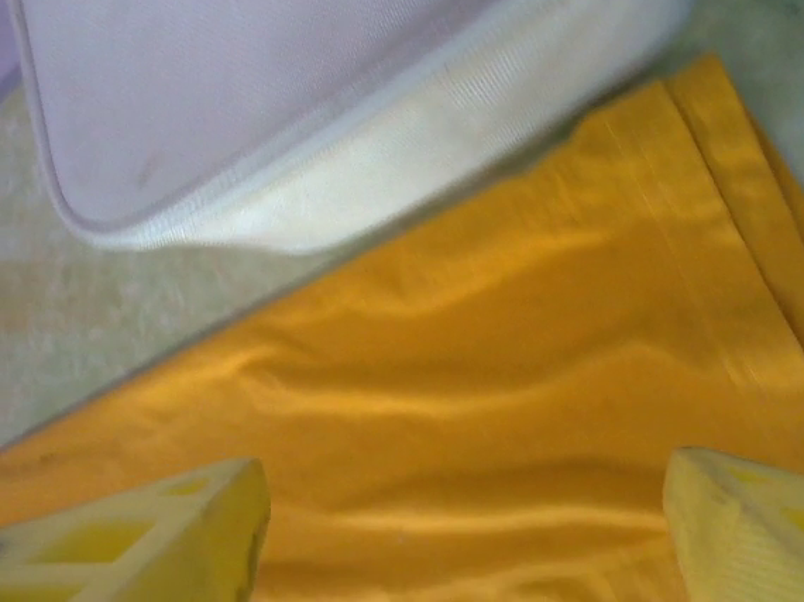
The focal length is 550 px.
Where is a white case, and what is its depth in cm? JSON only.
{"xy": [261, 86], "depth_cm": 15.5}
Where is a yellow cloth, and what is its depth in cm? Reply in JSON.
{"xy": [466, 410], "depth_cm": 21.7}
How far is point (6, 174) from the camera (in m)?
0.370
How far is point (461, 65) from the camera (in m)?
0.140
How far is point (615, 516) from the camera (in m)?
0.189
